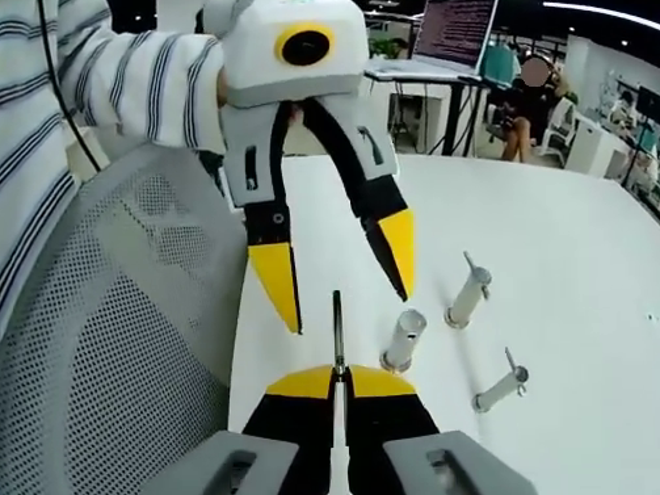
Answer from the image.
From the camera's viewpoint, the farther of pixel (413, 306) and pixel (449, 71) is pixel (449, 71).
Comparing how far pixel (257, 91) and pixel (532, 68) are from the camera, the farther is pixel (532, 68).
From where the picture was taken, pixel (492, 250) is about 32 cm away.
From the camera's viewpoint, the closer of pixel (532, 261) and pixel (453, 134) is pixel (532, 261).
